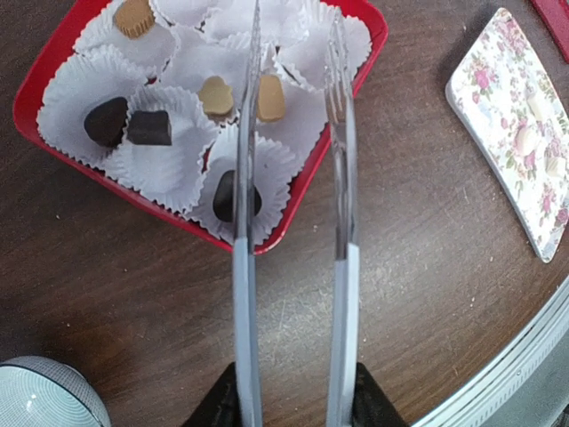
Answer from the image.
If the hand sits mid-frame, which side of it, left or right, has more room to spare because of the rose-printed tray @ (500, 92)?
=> Left.
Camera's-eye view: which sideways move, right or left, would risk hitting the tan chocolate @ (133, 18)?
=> Left.
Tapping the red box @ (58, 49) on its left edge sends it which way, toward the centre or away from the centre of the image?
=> Toward the centre.
